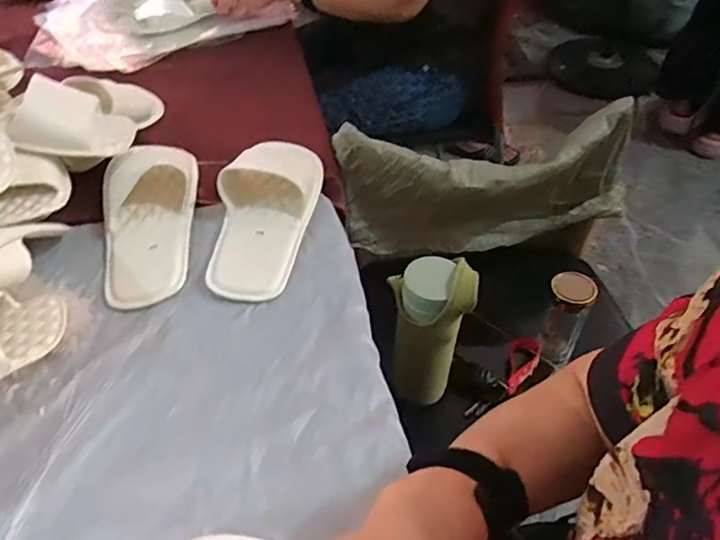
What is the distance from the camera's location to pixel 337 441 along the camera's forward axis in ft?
1.50

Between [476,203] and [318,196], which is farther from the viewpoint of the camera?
[476,203]

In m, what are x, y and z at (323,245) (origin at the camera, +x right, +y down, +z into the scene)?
(-0.042, -0.029, 0.627)

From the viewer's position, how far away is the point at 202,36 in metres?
1.01

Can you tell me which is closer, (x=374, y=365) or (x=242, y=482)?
(x=242, y=482)

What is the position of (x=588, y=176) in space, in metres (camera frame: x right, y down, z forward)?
(0.341, -0.139, 0.811)

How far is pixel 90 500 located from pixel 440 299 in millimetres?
371

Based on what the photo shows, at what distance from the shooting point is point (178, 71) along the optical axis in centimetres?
90.4

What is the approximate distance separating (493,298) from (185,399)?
60.2cm

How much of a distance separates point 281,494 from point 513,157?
1.48m

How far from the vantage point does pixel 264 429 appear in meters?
0.47

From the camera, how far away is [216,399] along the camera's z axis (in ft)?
1.60

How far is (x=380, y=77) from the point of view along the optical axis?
1.09 m

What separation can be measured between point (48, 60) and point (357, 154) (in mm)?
658

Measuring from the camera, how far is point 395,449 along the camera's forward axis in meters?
0.46

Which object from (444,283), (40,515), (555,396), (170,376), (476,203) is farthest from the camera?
(476,203)

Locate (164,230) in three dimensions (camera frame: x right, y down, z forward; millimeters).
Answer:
(-230, -46, 641)

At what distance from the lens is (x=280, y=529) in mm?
410

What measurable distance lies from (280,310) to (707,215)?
150.2cm

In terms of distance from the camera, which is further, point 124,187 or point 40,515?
point 124,187

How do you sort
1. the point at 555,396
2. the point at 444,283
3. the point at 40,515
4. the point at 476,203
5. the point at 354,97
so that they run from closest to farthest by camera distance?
the point at 555,396 < the point at 40,515 < the point at 444,283 < the point at 476,203 < the point at 354,97

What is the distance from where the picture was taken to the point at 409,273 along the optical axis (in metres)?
0.62

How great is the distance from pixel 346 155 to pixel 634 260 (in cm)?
113.1
